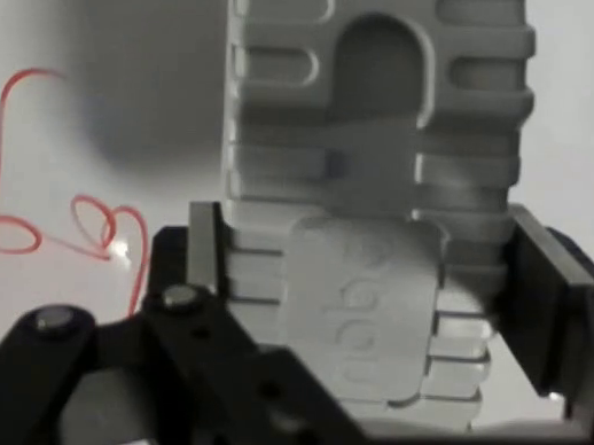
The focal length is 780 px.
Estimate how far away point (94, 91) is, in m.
0.29
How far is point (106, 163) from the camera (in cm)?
29.6
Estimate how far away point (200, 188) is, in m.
0.30
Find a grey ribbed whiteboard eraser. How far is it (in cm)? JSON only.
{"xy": [380, 100], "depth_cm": 14.6}
